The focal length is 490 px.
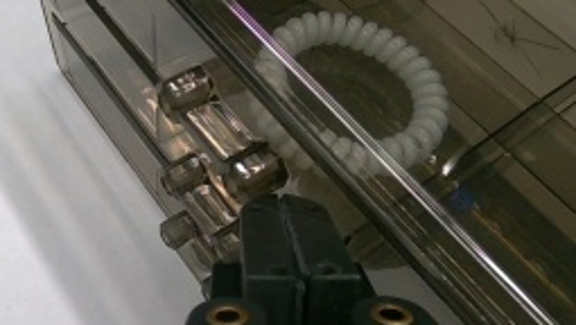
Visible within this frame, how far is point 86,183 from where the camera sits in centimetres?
18.8

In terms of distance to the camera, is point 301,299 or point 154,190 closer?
point 301,299

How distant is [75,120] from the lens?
204mm

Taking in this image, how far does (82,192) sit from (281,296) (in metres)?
0.136

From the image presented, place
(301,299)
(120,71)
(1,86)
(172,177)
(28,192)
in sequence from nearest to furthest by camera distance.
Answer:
(301,299) → (172,177) → (120,71) → (28,192) → (1,86)

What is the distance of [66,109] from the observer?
0.677 feet

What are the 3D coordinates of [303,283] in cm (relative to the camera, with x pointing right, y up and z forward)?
(0.2, -1.9, 7.6)

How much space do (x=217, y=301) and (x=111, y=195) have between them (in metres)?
0.130

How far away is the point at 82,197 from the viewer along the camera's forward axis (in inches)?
7.28

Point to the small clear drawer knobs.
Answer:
(186,174)

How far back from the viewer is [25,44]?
0.728 feet

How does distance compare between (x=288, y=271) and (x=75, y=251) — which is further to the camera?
(x=75, y=251)

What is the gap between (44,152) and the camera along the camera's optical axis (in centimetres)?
19.2

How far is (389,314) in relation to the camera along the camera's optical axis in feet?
0.235

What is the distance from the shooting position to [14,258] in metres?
0.166

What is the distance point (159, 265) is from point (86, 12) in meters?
0.091

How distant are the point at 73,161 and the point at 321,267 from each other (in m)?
0.148

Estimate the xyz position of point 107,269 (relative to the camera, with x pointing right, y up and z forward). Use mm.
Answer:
(-66, -39, 171)
